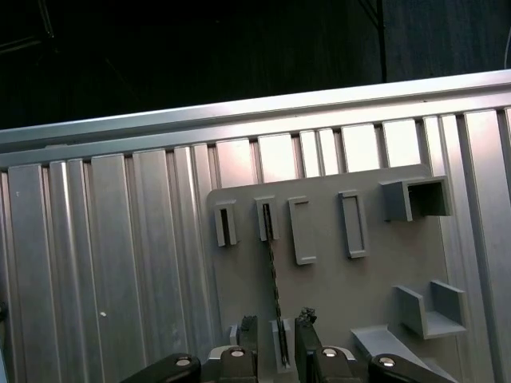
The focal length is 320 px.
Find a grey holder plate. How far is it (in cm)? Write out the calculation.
Location: (348, 289)
Edge pixels: (219, 299), (444, 270)
Size in pixels = sqrt((444 - 219)^2 + (299 - 270)^2) = 227 px
True size: about 20.8 cm
Depth = focal length * true size / size in pixels = 320 * 20.8 / 227 = 29.3 cm
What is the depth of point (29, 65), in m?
1.147
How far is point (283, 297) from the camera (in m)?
0.285
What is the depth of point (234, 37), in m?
1.149
